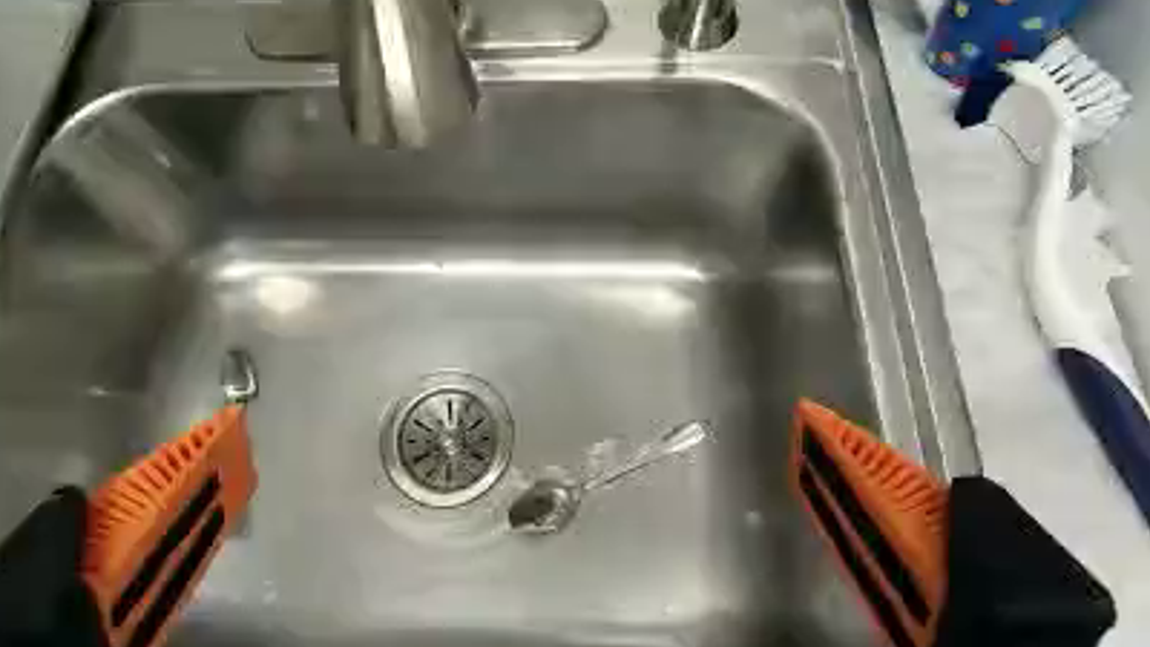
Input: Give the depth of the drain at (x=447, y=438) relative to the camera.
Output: Approx. 59.3 cm
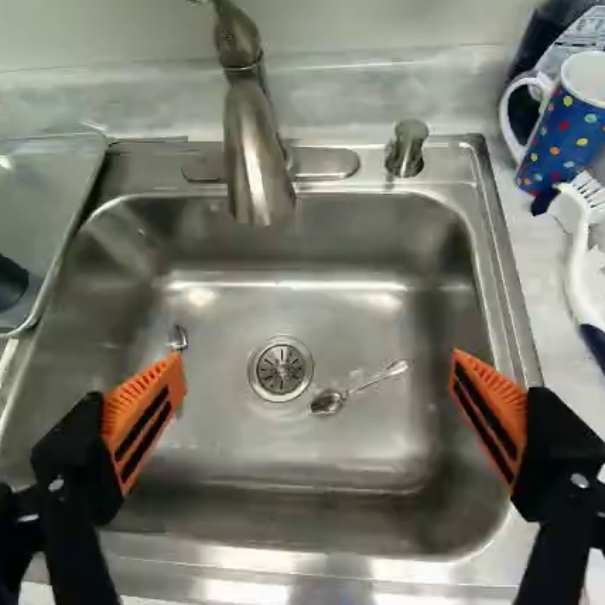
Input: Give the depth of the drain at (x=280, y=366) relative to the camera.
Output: Approx. 59.4 cm
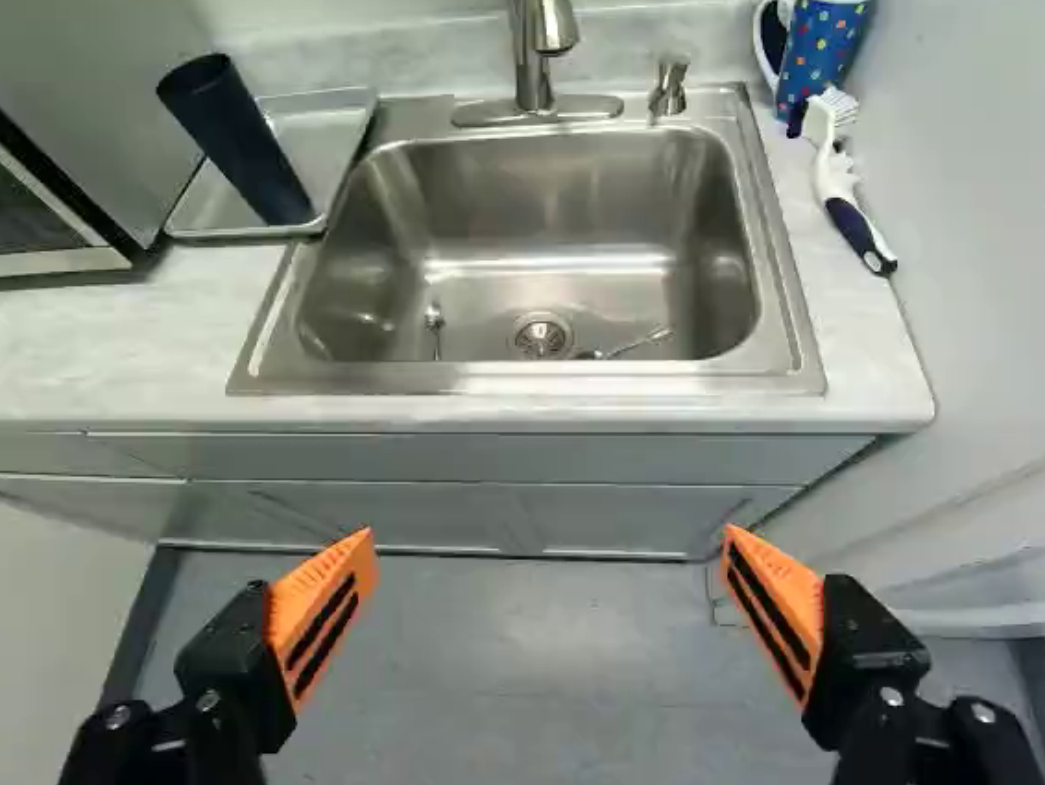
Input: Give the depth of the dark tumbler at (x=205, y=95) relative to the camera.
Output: Approx. 45.0 cm
